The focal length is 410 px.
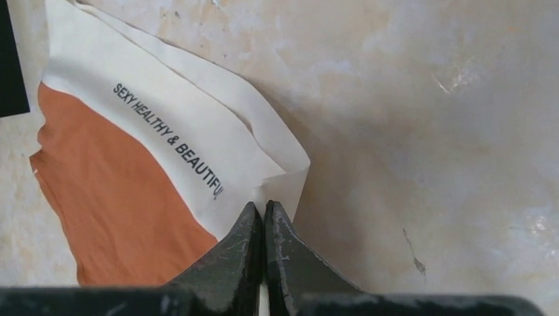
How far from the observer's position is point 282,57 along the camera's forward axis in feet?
0.637

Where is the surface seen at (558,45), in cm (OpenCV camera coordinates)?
(9.2, -3.7, 13.2)

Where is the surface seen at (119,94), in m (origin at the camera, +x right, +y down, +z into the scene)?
(-0.106, -0.042, 0.264)

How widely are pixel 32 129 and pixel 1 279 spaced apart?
12.50 inches

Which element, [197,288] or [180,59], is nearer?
[197,288]

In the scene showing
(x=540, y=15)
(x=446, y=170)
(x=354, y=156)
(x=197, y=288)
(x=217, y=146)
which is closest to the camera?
(x=197, y=288)

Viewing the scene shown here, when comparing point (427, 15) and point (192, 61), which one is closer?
point (427, 15)

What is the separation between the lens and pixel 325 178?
20.0 centimetres

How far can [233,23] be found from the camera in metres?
0.205

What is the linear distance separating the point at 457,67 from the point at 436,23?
18 millimetres

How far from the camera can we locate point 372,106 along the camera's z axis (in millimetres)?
175

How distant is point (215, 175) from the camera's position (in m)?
0.217

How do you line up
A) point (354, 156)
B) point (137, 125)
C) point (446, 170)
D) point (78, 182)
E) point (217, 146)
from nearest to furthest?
point (446, 170), point (354, 156), point (217, 146), point (137, 125), point (78, 182)

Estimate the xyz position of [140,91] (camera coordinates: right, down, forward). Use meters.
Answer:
(-0.088, -0.042, 0.254)

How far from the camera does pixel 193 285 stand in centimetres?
7.5

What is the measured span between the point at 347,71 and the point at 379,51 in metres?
0.017

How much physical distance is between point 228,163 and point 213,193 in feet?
0.060

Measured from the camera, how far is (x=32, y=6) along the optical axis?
0.313 m

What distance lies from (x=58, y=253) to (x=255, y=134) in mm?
324

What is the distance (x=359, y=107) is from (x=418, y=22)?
4.2 centimetres

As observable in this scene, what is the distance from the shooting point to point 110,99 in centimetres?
26.7

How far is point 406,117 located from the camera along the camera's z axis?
0.168 metres

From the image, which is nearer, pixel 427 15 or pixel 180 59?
pixel 427 15
